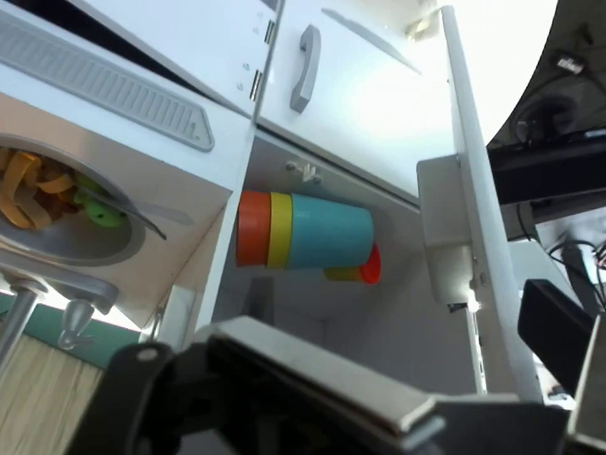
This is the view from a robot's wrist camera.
How far back from the lens is the sink at x=41, y=244? Measure in cm.

44.4

Is point x=363, y=21 less than 30 centimetres away from where the picture was taken? (Y/N)

N

Please compute the straight-line distance between the sink at x=41, y=244 and point x=64, y=226. Measure in cm.

2.7

